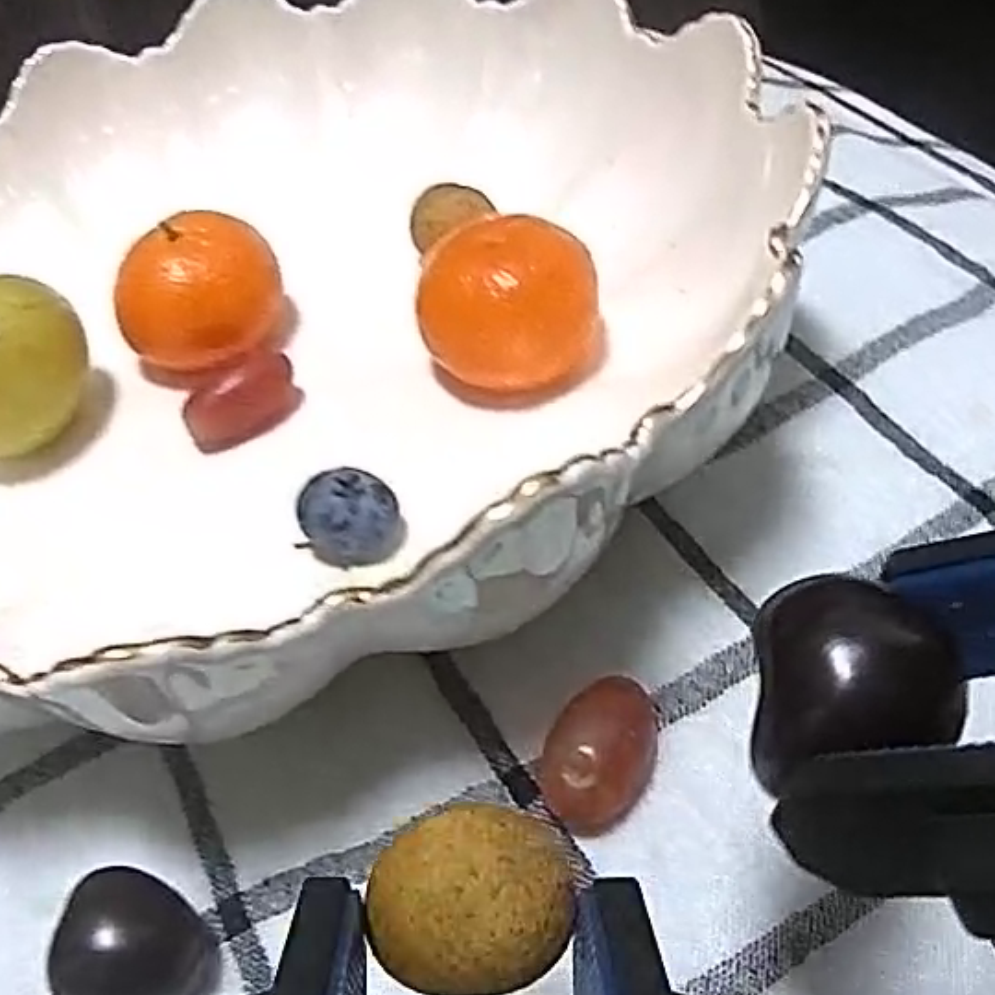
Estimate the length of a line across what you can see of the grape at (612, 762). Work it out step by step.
Physical size ≈ 2.1 cm
Endpoints: (548, 730), (651, 782)
Size in pixels = √((651 − 548)² + (782 − 730)²) = 115 px
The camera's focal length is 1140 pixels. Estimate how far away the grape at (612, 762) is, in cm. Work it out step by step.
Distance = focal length × physical size ÷ size in pixels = 1140 × 2.1 ÷ 115 = 20.8 cm
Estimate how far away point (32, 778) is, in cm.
22.8
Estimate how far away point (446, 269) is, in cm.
25.6
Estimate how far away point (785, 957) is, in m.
0.180
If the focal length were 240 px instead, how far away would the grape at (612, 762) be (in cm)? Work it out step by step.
Distance = focal length × physical size ÷ size in pixels = 240 × 2.1 ÷ 115 = 4.4 cm
